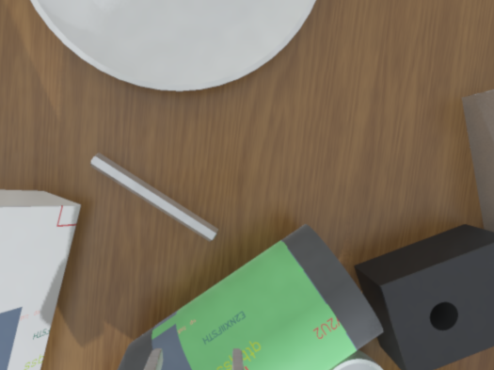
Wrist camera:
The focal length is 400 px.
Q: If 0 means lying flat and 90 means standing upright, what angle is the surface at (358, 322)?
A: 14°
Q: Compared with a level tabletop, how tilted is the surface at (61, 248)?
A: 65°
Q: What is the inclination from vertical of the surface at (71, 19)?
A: 70°
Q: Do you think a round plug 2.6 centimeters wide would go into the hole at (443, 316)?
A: nope
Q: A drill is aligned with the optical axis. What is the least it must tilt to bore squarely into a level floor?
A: 7°
